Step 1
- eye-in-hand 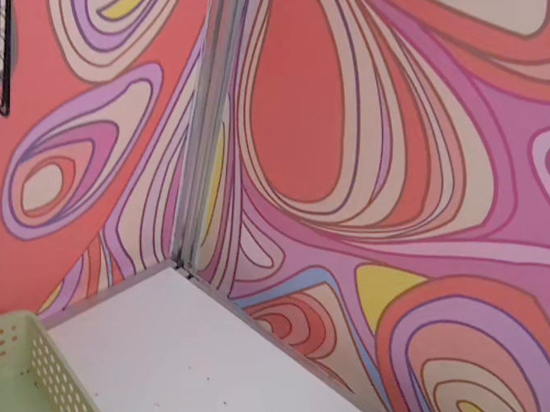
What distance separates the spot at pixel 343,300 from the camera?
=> 30.5 inches
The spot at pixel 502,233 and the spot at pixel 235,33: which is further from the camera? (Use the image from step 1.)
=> the spot at pixel 235,33
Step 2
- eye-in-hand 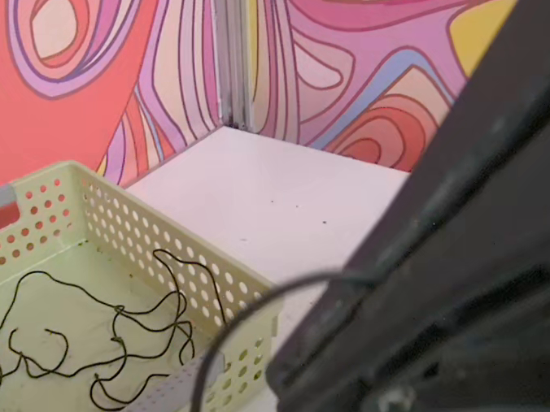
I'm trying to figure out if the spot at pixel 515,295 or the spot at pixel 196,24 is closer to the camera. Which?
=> the spot at pixel 515,295
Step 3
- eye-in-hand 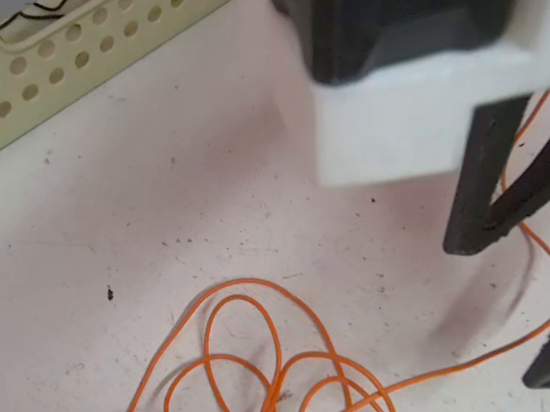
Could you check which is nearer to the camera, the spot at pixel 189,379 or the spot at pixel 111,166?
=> the spot at pixel 189,379
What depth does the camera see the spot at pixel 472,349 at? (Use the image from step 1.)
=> 26.8 inches
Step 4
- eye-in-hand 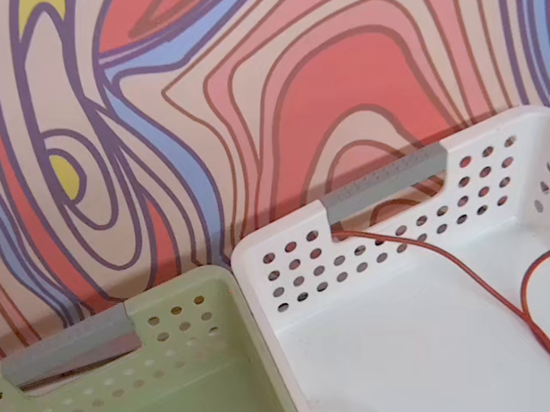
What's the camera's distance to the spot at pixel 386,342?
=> 14.0 inches
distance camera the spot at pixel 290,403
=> 10.0 inches
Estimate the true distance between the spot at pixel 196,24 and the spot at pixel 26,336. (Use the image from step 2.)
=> 18.2 inches
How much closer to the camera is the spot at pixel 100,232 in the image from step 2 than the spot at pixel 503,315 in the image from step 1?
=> 5.0 inches
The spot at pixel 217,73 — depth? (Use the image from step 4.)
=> 12.6 inches
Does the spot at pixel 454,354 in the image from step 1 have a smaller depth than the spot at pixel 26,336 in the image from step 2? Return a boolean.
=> false
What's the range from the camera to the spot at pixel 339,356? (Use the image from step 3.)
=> 8.5 inches
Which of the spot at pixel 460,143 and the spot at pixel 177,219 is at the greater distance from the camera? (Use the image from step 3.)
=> the spot at pixel 177,219
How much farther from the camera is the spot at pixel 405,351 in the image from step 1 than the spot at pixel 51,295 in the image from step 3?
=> 20.3 inches
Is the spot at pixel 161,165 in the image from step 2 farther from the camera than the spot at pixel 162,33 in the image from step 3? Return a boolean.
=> true
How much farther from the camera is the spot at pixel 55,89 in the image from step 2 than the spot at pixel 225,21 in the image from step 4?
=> 11.1 inches
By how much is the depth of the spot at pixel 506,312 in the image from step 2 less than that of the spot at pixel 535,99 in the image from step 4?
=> 12.5 inches
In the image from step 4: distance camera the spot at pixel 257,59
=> 12.7 inches
